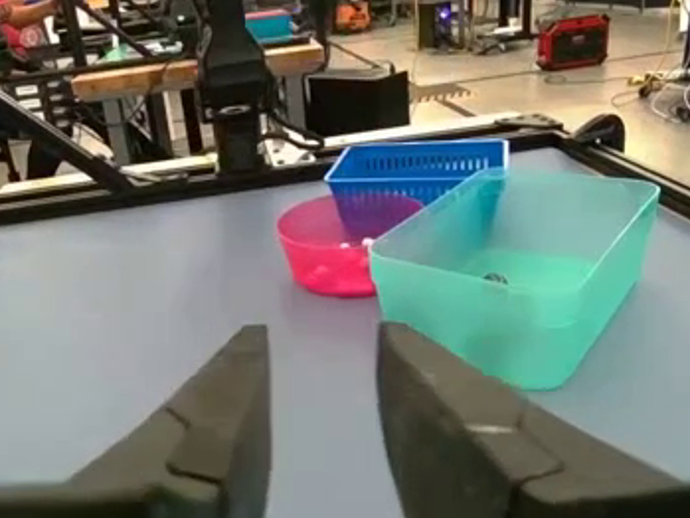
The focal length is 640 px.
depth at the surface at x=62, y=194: 76 cm
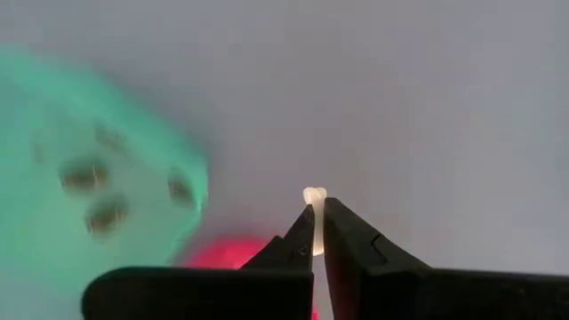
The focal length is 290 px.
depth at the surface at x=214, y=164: 20 cm
